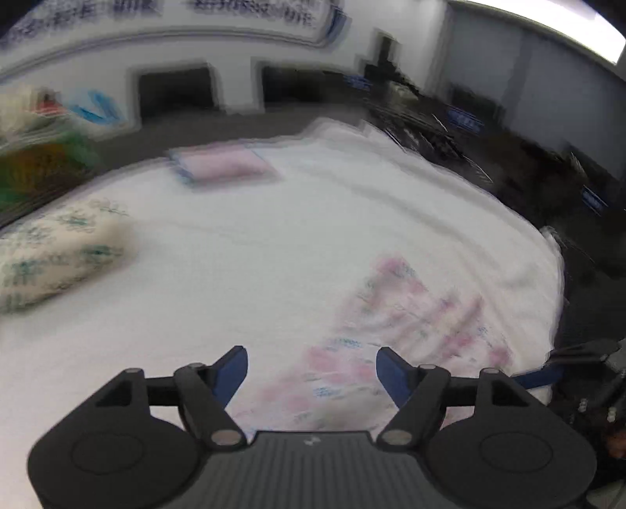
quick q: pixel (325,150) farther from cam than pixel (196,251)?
yep

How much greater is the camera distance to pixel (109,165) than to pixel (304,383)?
256 millimetres

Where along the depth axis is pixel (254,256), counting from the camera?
327 millimetres

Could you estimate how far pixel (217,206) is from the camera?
395 millimetres

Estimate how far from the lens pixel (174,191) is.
413 millimetres

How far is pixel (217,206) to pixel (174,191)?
92 millimetres

